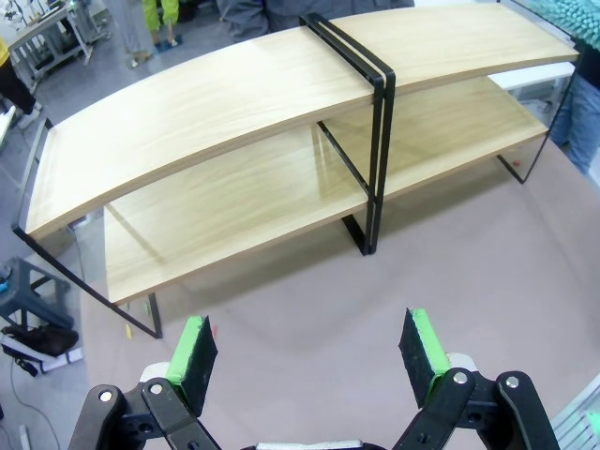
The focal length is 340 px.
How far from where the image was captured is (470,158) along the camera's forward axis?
0.489 m

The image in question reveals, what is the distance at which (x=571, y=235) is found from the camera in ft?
1.844

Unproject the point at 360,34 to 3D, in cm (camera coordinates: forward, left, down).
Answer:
(39.4, -8.0, -25.8)

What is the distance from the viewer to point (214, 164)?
21.70 inches

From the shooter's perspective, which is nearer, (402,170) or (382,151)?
(382,151)

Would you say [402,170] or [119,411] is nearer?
[119,411]

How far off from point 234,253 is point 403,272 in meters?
0.300

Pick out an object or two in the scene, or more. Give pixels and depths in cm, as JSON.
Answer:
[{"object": "shelves", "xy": [234, 123], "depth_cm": 31.8}]

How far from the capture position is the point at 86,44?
3019 mm

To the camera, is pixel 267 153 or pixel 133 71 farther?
pixel 133 71

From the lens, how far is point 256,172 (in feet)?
1.723

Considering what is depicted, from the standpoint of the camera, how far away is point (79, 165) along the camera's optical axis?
0.324 metres

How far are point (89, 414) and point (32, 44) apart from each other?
4.686 meters

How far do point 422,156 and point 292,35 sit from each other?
267 mm

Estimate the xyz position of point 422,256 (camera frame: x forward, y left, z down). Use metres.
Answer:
(0.587, -0.221, 0.048)

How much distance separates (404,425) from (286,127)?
0.451m

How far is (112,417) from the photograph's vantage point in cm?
7.9

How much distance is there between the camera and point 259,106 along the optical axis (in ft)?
1.074
